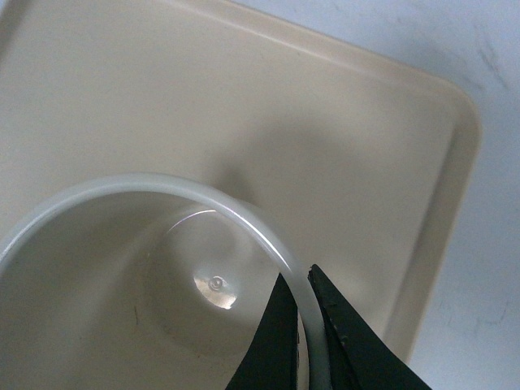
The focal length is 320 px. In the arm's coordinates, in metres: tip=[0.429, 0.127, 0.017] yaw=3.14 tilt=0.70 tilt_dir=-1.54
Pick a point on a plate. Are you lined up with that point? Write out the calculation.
Plate: pixel (324, 106)
Where the gripper would land, going straight down: (285, 271)
Gap right in the picture ≈ 0.029 m
Gap up in the picture ≈ 0.098 m
Picture right, in the arm's axes = (cos(yaw), sin(yaw)) = (cos(3.14), sin(3.14)) = (-1.000, 0.002)
Picture up, in the arm's axes = (-sin(yaw), cos(yaw)) = (-0.002, -1.000)
Move = gap right × picture right + gap up × picture up = 0.029 × (-1.000, 0.002) + 0.098 × (-0.002, -1.000) = (-0.029, -0.098) m
Target = tip + move = (0.429, 0.127) + (-0.029, -0.098) = (0.400, 0.029) m
Length of the move = √((-0.029)² + (-0.098)²) = 0.102 m
Lined up (within 0.02 m)? 0.102 ≥ 0.02, so no
